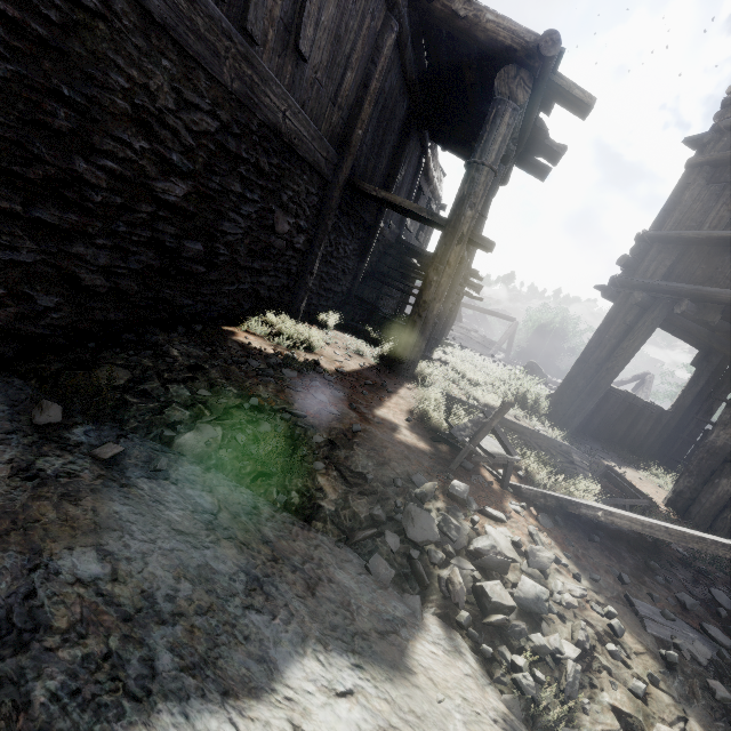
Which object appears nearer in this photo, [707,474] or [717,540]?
[717,540]

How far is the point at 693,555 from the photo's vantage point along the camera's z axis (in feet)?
11.6

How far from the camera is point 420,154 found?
9.84 m

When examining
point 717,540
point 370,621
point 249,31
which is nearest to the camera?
point 370,621

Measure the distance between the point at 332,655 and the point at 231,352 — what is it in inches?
115

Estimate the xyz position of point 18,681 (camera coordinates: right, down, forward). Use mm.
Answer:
(-948, 864, 1000)

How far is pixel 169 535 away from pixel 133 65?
9.76ft

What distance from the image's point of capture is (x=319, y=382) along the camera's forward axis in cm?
399

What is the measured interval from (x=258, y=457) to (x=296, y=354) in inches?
89.7

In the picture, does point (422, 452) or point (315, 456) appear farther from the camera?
point (422, 452)

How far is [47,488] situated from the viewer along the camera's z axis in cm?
165

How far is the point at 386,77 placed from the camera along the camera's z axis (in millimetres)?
5988

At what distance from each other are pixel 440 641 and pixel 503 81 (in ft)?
22.0

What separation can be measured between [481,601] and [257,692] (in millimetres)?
1323

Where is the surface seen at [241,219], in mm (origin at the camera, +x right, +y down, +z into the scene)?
(-1375, -1616, 4055)

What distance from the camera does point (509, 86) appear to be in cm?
529

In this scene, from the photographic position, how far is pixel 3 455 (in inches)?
69.1

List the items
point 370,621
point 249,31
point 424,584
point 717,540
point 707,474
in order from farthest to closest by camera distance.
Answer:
point 707,474
point 249,31
point 717,540
point 424,584
point 370,621

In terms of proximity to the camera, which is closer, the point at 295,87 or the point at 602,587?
the point at 602,587

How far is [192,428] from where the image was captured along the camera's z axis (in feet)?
8.34

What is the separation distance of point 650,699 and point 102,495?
2962 millimetres

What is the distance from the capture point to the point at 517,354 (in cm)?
3794

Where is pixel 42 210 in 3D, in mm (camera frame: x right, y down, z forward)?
(-2040, -978, 2311)
